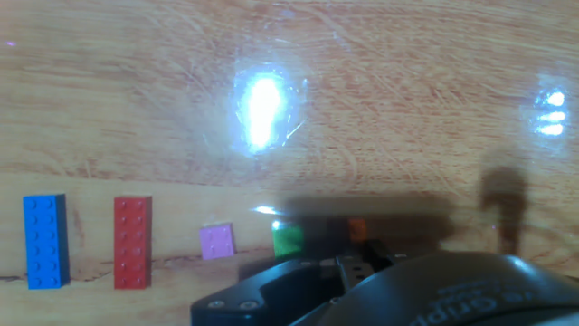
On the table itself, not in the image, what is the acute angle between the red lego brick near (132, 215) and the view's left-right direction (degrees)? 89 degrees
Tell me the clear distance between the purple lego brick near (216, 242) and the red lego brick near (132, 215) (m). 0.025 m
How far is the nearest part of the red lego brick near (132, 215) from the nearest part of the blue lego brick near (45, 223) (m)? 0.026 m
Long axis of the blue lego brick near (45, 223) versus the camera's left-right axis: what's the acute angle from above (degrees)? 88 degrees
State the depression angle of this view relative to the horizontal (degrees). 87 degrees
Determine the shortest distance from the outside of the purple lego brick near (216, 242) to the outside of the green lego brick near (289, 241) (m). 0.021 m
